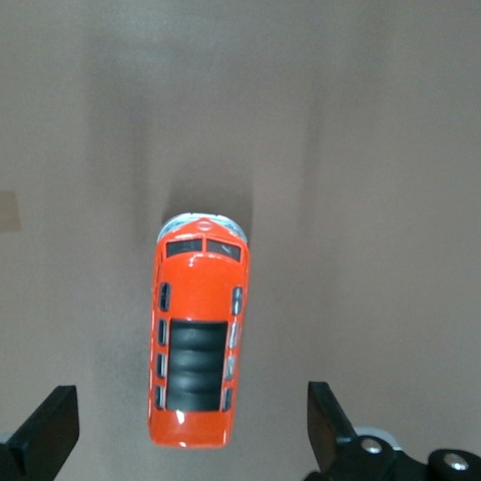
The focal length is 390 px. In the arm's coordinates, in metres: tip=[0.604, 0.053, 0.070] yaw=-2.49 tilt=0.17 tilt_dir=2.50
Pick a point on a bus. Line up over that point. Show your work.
Bus: pixel (196, 341)
Going straight down, the gripper lands at: (195, 361)
Gap right in the image ≈ 0.001 m
Gap up in the image ≈ 0.011 m
Image right, in the arm's axes = (cos(yaw), sin(yaw)) = (cos(-2.49), sin(-2.49)) = (-0.795, -0.606)
Image up, in the arm's axes = (-sin(yaw), cos(yaw)) = (0.606, -0.795)
Move = gap right × image right + gap up × image up = 0.001 × (-0.795, -0.606) + 0.011 × (0.606, -0.795) = (0.006, -0.009) m
New position = tip + move = (0.604, 0.053) + (0.006, -0.009) = (0.610, 0.044) m
Length of the move = √(0.006² + (-0.009)²) = 0.011 m
Lined up before the move (within 0.02 m)? 0.011 < 0.02, so yes
